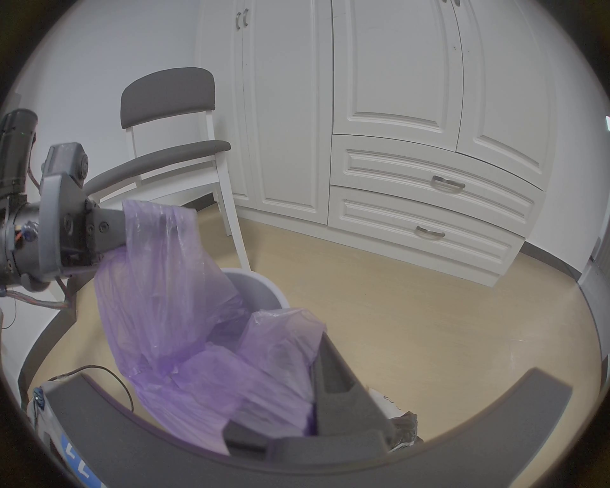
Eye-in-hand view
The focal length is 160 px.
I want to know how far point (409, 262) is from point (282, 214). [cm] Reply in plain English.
Looks like 61.2 cm.

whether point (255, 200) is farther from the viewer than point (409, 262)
yep

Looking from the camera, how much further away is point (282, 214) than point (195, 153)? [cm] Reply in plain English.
Looks like 51.5 cm.

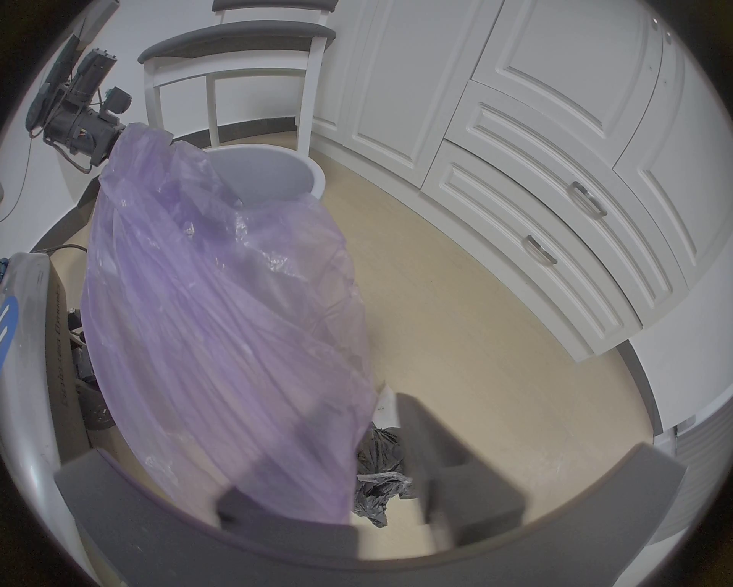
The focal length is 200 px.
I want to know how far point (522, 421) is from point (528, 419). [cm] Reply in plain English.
Looks like 2.4 cm.

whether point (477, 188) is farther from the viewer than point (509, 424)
yep

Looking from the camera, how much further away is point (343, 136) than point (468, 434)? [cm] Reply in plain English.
Looks like 38.4 cm.

